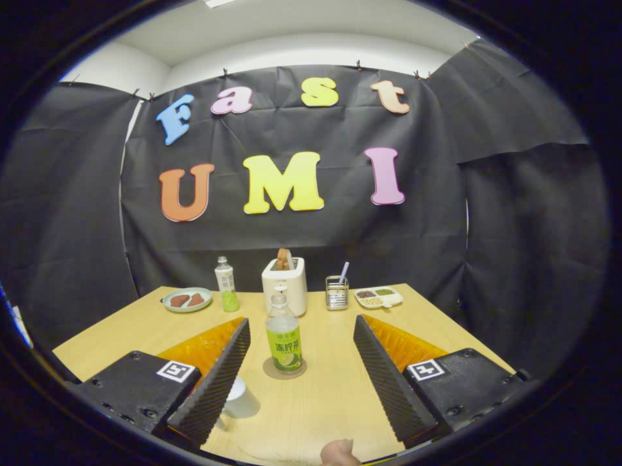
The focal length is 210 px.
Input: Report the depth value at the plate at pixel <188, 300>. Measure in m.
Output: 0.608m
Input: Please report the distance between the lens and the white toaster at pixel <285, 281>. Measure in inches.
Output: 22.0in
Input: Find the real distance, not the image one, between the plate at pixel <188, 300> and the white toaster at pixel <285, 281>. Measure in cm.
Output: 38.4cm
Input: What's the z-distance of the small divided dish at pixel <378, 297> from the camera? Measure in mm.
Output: 645mm
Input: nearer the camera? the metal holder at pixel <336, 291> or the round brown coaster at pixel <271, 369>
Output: The round brown coaster
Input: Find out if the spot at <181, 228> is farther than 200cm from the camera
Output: No
